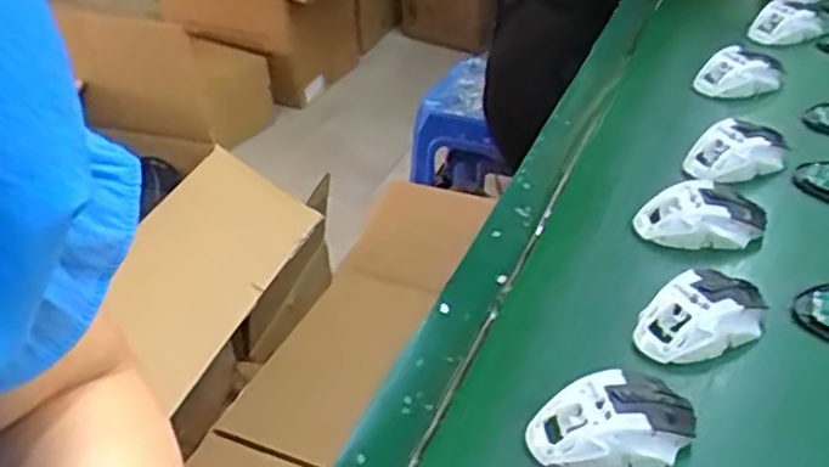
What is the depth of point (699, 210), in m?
0.736
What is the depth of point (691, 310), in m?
0.629
